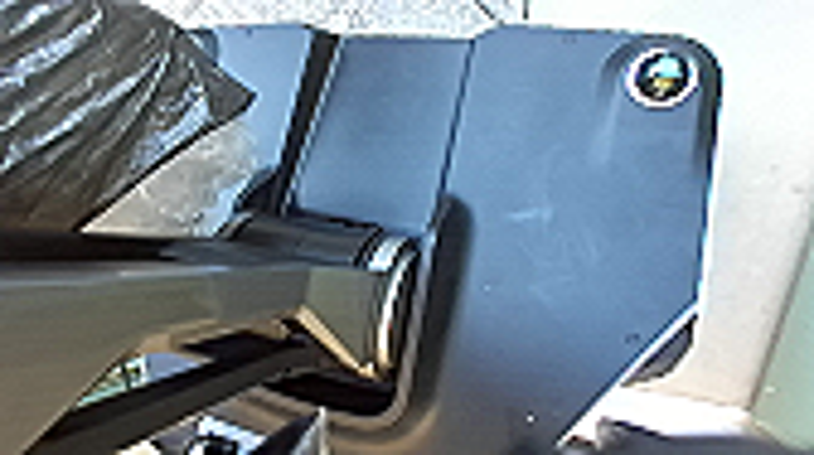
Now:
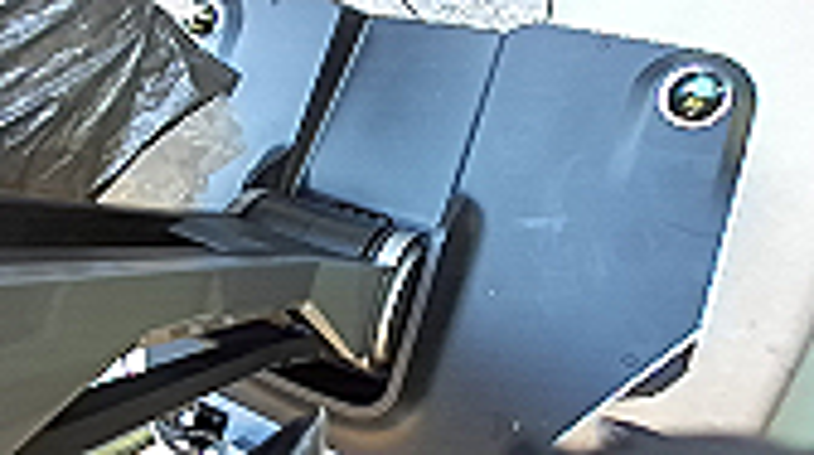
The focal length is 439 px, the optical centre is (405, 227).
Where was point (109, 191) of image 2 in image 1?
[119, 218]
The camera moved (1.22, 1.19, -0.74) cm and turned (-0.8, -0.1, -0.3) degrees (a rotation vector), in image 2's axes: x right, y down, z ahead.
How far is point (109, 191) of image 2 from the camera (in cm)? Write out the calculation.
Same point in image 1: (119, 218)
Lens distortion: small
With the camera's turn undone = (119, 218) rotated by (0.8, 0.1, 0.3) degrees = (120, 210)
Parallax in y = 210 − 191 = 19 px
Pixels from centre = 210 − 227 = -17 px
Depth = (focal length × move down − pixels from centre × move ahead) ÷ parallax = (439 × 1.19 − (-17) × (-0.74)) ÷ 19 = (522.41 − 12.58) ÷ 19 = 509.83 ÷ 19 = 26.8 cm
